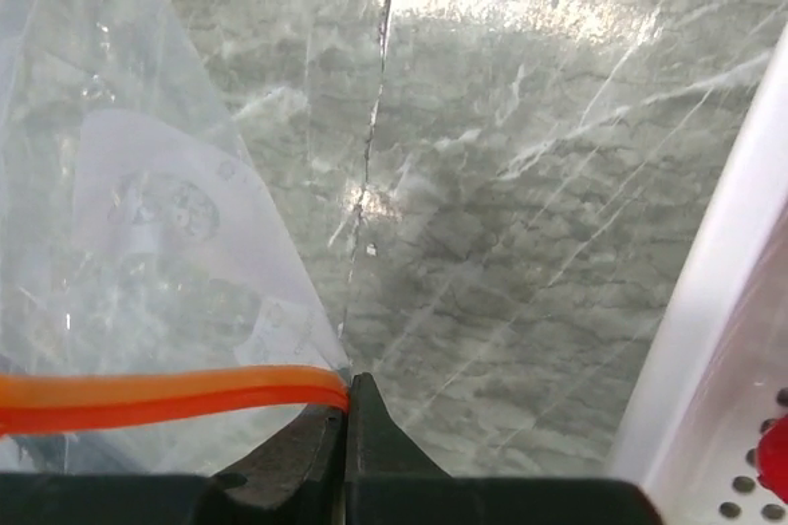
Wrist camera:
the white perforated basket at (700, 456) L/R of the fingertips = right
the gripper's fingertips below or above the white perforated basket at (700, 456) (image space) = above
